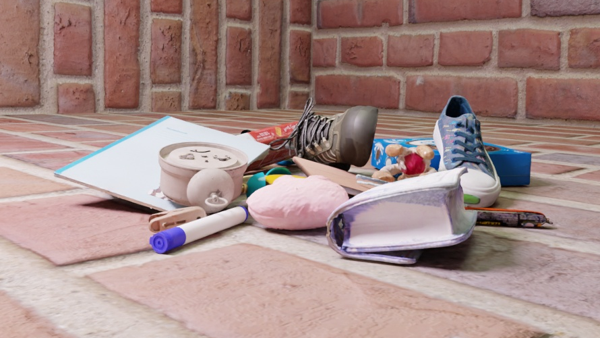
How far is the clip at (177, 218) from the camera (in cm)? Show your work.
Opposite edges: (148, 226), (203, 209)
Real span across the line of sight ≈ 5.9 cm
Span in the image = sqrt((203 - 148)^2 + (226 - 209)^2) = 58 px
Focal length ≈ 620 px
Distance from the camera = focal length * real span / span in the image = 620 * 5.9 / 58 = 63.1 cm
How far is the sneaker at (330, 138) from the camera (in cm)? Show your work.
Opposite edges: (270, 143), (364, 164)
Real span across the line of sight ≈ 14.9 cm
Span in the image = sqrt((364 - 270)^2 + (164 - 143)^2) = 96 px
Distance from the camera = focal length * real span / span in the image = 620 * 14.9 / 96 = 96.2 cm
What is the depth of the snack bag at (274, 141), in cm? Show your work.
Opposite edges: (240, 134), (297, 124)
Real span across the line of sight ≈ 10.0 cm
Span in the image = sqrt((297 - 240)^2 + (134 - 124)^2) = 58 px
Distance from the camera = focal length * real span / span in the image = 620 * 10.0 / 58 = 106.9 cm
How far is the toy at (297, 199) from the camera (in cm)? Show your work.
Opposite edges: (246, 199), (348, 199)
Real span across the line of sight ≈ 11.2 cm
Span in the image = 348 - 246 = 102 px
Distance from the camera = focal length * real span / span in the image = 620 * 11.2 / 102 = 68.1 cm
